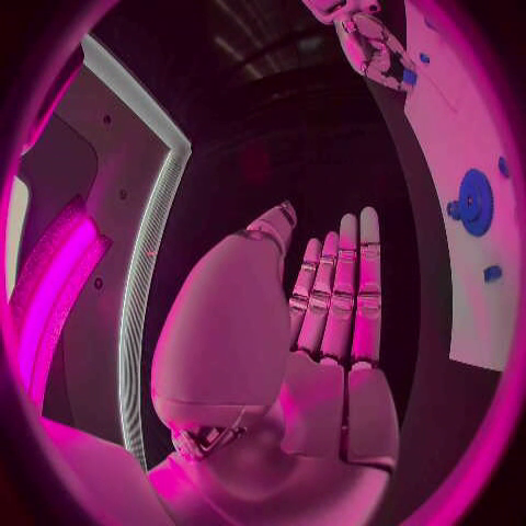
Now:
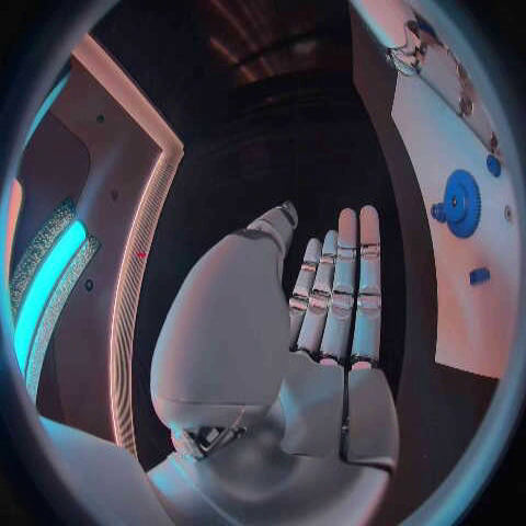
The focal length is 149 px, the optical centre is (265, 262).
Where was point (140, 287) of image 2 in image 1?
[149, 287]
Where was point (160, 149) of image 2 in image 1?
[168, 148]
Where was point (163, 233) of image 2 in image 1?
[172, 233]
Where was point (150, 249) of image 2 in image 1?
[159, 249]
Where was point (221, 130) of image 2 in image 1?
[229, 129]
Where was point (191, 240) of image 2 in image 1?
[200, 239]
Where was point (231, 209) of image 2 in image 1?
[240, 208]
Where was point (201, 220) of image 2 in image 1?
[209, 219]
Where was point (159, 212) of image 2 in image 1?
[167, 211]
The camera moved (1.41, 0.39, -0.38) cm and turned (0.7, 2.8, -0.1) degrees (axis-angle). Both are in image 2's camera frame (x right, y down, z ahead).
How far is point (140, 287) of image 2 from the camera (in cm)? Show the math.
In image 1: (149, 287)
Lens distortion: too large to triangulate
Estimated depth ≈ 99.9 cm
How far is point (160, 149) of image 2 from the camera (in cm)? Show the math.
In image 1: (168, 148)
Lens distortion: too large to triangulate
Estimated depth ≈ 115.1 cm
